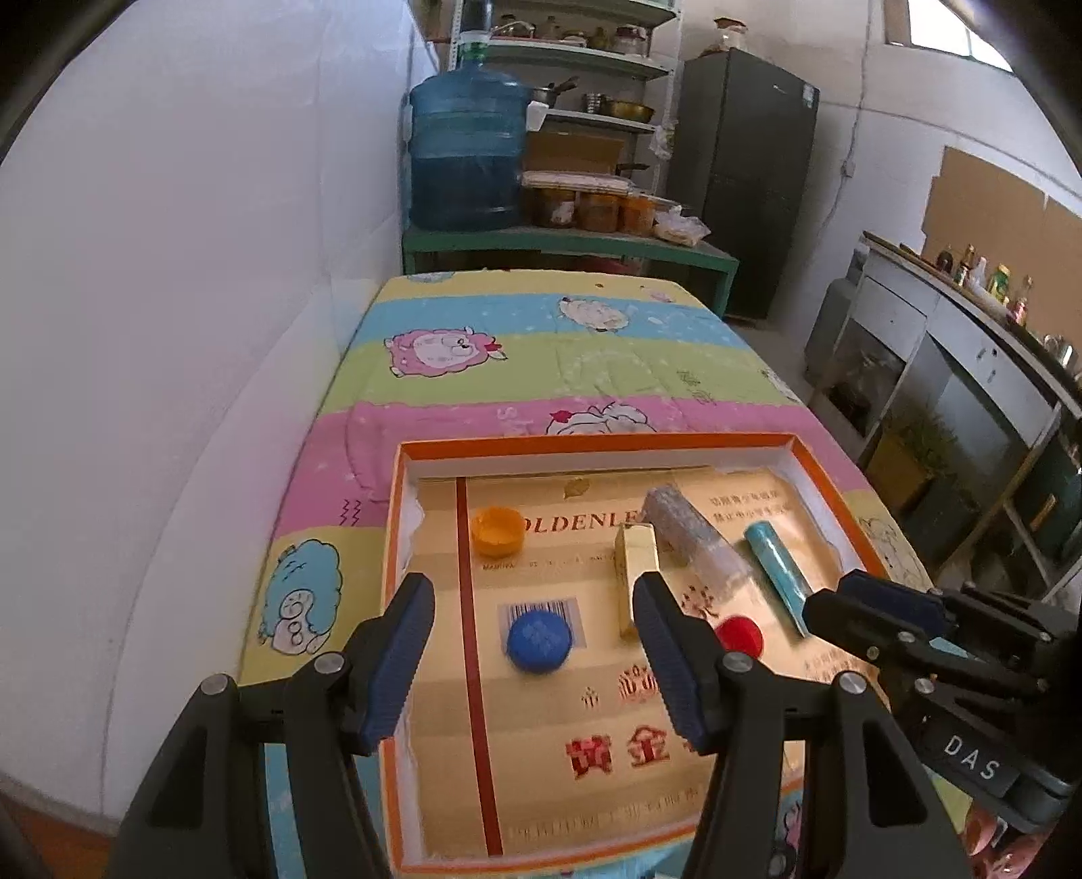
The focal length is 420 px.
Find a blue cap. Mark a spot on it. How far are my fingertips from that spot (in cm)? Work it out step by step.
Where the fingertips would meet: pixel (534, 579), depth ≈ 13.1 cm
Blue cap: pixel (539, 639), depth ≈ 17.8 cm
Ahead = object depth − fingertip depth = 17.8 − 13.1 = 4.7 cm
Right of the fingertips ≈ 0.2 cm
Down from the fingertips ≈ 4.1 cm
Distance = √(ahead² + right² + down²) = √(4.7² + 0.2² + 4.1²) = 6.2 cm
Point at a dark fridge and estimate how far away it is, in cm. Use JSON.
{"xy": [738, 169], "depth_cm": 137.5}
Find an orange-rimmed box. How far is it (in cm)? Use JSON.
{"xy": [508, 770], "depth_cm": 14.7}
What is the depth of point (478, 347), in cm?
40.9
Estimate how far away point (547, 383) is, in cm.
36.7
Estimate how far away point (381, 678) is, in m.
0.07
